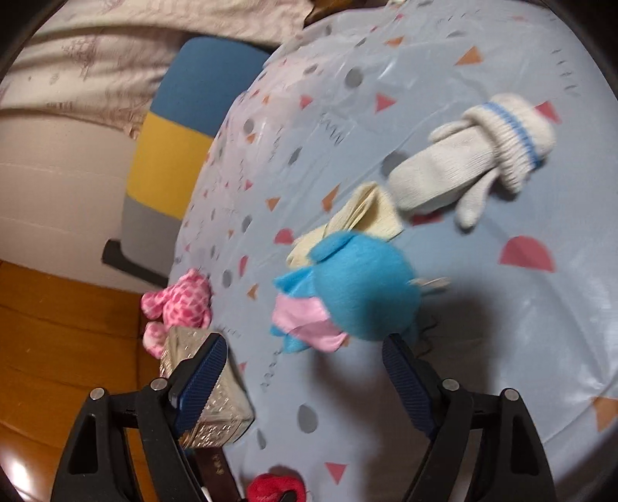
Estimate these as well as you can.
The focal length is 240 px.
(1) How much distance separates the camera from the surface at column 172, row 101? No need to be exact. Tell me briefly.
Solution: I'd estimate 60 centimetres.
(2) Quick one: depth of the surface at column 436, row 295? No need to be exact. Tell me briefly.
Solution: Estimated at 14 centimetres.
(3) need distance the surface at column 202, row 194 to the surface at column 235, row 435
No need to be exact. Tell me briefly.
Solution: About 66 centimetres apart.
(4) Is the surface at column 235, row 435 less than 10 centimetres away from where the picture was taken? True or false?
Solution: False
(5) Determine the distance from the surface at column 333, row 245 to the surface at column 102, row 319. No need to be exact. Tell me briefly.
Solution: My estimate is 168 centimetres.
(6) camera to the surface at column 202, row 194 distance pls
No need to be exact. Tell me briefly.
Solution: About 67 centimetres.
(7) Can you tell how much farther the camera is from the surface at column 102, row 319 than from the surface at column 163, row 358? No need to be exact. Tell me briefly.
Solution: Just about 81 centimetres.
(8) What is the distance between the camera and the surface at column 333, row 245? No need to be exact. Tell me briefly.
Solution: Estimated at 13 centimetres.
